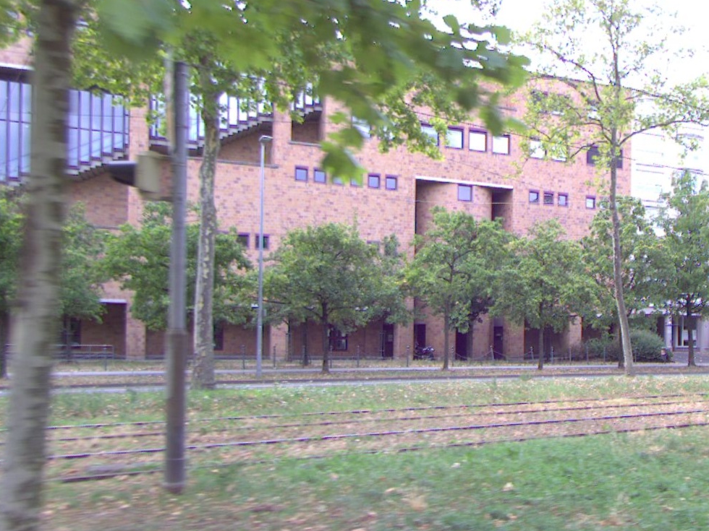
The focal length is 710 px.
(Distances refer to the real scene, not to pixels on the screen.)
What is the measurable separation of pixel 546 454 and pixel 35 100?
5.33 metres

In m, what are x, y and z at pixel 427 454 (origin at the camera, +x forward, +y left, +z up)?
(7.13, -0.74, -1.85)

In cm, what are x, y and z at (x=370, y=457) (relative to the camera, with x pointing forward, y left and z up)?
(707, -16, -185)

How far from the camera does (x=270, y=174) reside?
47825 millimetres

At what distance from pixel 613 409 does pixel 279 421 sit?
225 inches

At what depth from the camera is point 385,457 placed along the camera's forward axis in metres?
7.04

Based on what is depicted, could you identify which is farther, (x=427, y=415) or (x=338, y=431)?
(x=427, y=415)

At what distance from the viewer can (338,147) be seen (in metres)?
4.61

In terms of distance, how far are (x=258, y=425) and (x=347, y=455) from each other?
3322 mm

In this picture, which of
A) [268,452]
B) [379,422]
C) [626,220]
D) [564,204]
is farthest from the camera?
[564,204]

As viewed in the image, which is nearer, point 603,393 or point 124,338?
point 603,393

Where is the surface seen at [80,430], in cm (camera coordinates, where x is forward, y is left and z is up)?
(1022, 364, -217)

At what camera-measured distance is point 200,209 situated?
16.5 metres

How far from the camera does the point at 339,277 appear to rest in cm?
2977

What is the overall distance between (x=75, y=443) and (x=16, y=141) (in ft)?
21.1

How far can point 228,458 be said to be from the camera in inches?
291

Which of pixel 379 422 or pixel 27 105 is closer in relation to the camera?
pixel 27 105

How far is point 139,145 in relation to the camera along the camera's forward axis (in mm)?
6079

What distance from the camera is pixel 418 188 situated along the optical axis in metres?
51.6

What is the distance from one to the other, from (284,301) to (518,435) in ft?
85.6

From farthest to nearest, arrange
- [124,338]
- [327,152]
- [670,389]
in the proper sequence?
[124,338], [670,389], [327,152]

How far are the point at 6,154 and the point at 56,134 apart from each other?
0.73 feet

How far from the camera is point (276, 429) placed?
10.1 m
